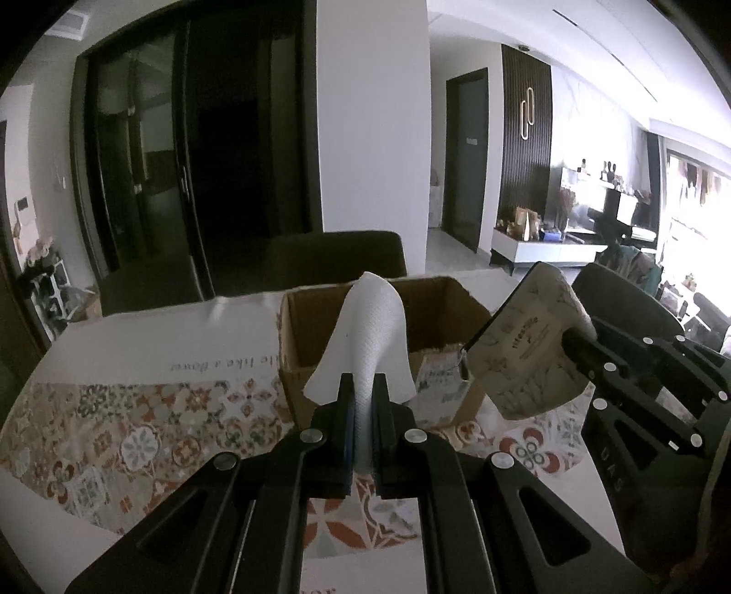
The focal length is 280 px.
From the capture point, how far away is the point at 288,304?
35.8 cm

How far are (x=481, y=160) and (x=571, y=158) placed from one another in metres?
1.109

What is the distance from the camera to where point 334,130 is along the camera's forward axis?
1.174 metres

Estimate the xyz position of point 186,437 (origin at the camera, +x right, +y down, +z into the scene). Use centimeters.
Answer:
(-25.5, 18.4, 31.9)

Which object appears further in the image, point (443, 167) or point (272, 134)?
point (443, 167)

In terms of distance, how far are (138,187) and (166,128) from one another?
391 millimetres

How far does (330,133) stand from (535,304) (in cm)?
136.2

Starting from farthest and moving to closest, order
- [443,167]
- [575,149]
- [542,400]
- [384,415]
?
1. [443,167]
2. [575,149]
3. [542,400]
4. [384,415]

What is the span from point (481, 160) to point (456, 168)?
601 mm

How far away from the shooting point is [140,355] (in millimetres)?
462

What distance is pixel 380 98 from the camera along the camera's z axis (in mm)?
1116

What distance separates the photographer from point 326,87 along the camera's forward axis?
3.410ft

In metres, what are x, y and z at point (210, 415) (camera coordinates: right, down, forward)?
(-0.229, 0.158, 0.359)

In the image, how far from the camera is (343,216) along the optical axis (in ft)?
4.679

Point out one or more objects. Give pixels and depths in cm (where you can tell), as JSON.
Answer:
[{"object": "patterned tablecloth", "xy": [137, 425], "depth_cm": 31.9}, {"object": "box", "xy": [311, 379]}]

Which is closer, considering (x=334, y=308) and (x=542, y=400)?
(x=542, y=400)

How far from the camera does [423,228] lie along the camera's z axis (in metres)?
1.555

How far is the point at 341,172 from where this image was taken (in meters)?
1.297
